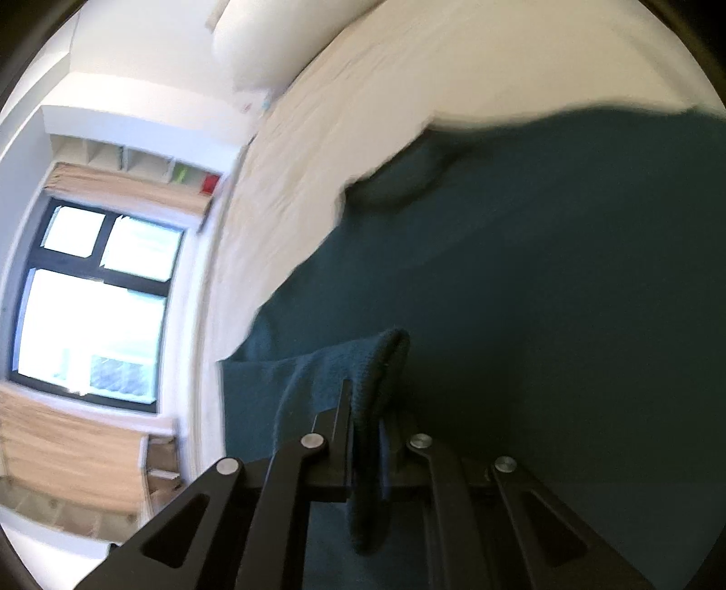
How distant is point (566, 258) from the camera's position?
0.317 feet

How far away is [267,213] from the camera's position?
17.50 inches

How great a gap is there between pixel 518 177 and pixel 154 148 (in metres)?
2.237

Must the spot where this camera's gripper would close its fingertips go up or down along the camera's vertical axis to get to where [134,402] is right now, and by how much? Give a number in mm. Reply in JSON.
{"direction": "down", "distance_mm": 696}

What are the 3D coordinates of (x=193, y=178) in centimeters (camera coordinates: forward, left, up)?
(184.9, 143.5, 115.4)

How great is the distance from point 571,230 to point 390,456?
12.1 cm

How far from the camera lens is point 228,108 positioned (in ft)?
4.514

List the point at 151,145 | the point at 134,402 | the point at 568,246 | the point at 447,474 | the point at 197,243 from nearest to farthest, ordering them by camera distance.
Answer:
the point at 447,474 < the point at 568,246 < the point at 151,145 < the point at 134,402 < the point at 197,243

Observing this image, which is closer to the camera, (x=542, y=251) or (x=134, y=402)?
(x=542, y=251)

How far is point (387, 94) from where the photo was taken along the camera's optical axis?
0.811 ft

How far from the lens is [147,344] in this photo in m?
1.801

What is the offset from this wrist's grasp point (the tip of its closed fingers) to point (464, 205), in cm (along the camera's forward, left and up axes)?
(1.5, -5.9, 9.9)

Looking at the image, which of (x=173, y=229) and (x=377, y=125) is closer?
(x=377, y=125)

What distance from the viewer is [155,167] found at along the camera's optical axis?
1623 mm

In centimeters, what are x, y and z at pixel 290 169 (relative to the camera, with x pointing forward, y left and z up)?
(41.3, 11.8, 24.4)

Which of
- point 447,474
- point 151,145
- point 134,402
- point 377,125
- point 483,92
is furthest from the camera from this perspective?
point 134,402

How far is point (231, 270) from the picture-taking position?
1.790 ft

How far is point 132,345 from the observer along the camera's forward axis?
5.574ft

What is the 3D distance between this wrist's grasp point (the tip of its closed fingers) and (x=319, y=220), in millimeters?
220

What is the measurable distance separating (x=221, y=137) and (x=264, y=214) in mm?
1575

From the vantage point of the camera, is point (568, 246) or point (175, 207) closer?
point (568, 246)

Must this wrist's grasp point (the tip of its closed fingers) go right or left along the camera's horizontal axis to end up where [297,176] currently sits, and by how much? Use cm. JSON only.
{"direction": "left", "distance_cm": 9.7}

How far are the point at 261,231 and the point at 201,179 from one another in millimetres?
2133

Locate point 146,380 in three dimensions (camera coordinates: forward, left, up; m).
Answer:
(1.742, 1.776, -0.552)

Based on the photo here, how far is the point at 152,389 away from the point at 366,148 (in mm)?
2440

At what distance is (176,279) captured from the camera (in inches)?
77.74

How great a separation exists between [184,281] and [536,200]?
2.494m
